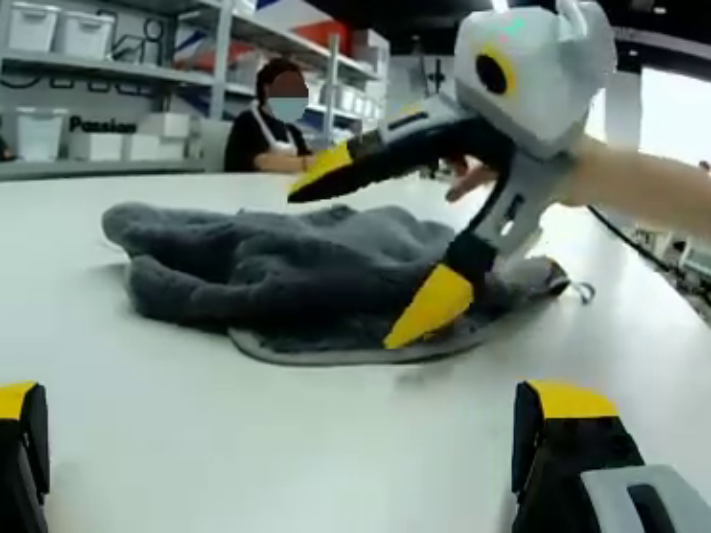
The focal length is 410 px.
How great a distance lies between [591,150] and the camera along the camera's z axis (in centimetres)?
22.3

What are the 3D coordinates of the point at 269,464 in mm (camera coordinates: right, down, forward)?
(-29, 76, 139)

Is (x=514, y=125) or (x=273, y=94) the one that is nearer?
(x=514, y=125)

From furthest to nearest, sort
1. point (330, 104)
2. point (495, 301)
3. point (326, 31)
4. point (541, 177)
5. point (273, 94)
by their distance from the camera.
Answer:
point (326, 31) > point (330, 104) > point (273, 94) > point (495, 301) > point (541, 177)

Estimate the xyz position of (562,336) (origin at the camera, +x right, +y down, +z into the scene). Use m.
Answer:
(0.163, 0.058, 0.285)

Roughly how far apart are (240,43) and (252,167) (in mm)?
2355

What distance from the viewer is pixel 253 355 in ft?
0.711

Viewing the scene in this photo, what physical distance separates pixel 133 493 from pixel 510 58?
0.773ft

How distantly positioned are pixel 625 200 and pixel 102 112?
2.969 m

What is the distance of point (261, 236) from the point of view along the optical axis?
266mm

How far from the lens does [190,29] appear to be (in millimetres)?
2678

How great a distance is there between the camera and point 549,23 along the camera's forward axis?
0.532 feet

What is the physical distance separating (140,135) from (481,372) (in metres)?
2.673

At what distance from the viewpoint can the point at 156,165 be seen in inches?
83.58

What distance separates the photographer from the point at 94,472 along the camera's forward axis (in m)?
0.109

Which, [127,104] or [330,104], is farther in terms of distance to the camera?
[330,104]

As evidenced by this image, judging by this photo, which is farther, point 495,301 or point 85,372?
point 495,301

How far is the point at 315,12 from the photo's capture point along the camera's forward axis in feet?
13.998

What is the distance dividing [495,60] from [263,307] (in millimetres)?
182

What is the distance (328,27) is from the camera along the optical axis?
180.56 inches

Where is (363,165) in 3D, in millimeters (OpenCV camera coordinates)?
(6, -63, 251)

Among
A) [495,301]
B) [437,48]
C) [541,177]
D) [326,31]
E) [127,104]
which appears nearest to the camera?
[541,177]
